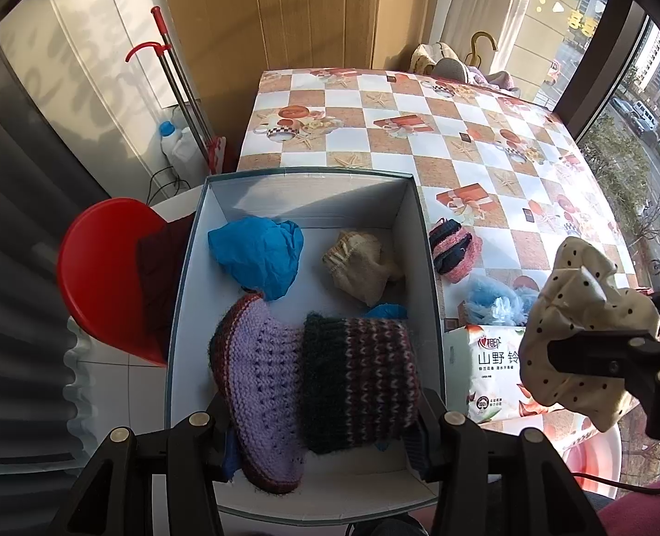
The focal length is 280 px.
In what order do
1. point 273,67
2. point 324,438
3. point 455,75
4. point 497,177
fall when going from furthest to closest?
point 273,67
point 455,75
point 497,177
point 324,438

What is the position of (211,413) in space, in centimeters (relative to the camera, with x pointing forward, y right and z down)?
(7.5, -3.8, 4.5)

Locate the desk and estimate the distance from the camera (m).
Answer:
(425, 121), 0.445 m

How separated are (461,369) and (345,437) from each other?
202 millimetres

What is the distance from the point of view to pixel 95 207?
402 mm

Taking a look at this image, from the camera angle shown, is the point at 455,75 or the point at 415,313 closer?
the point at 415,313

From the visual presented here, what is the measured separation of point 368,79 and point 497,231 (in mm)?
397

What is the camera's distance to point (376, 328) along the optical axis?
0.088m

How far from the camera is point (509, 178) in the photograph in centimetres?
39.9

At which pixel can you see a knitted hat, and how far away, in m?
[315, 375], 0.080 m

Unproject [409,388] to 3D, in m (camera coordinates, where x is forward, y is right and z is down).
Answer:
(0.076, 0.024, 0.035)

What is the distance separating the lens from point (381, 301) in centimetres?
29.6

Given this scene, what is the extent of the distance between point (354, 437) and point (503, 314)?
0.783ft

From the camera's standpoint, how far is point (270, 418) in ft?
0.249

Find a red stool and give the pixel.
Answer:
(98, 278)

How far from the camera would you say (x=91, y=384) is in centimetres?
73.7

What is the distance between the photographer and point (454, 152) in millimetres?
414

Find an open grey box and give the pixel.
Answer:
(419, 218)

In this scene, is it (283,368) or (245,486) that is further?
(245,486)

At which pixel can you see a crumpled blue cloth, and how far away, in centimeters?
(257, 257), 26.0 centimeters

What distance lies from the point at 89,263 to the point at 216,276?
1.132ft

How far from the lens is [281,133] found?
1.375 feet
